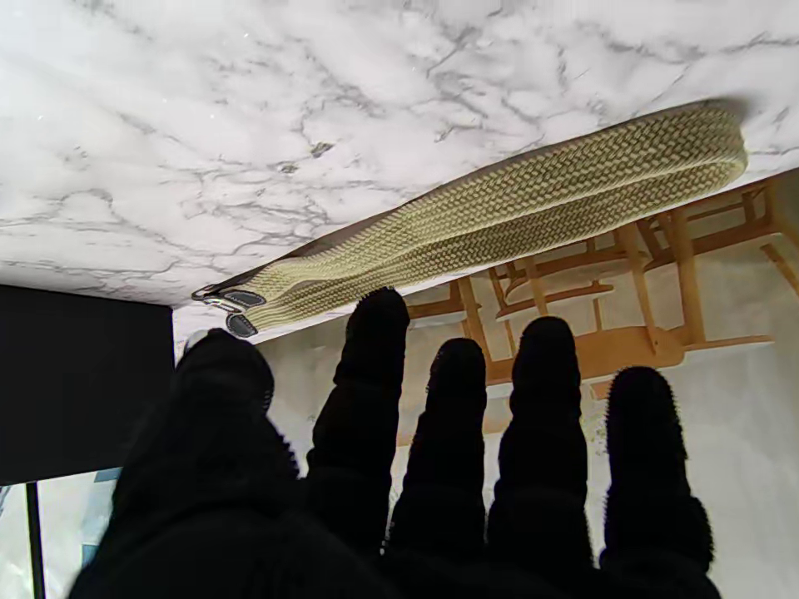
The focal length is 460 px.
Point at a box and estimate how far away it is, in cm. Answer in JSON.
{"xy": [44, 382], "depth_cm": 34.5}
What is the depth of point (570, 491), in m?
0.11
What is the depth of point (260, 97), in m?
0.19
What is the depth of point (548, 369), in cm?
12.3
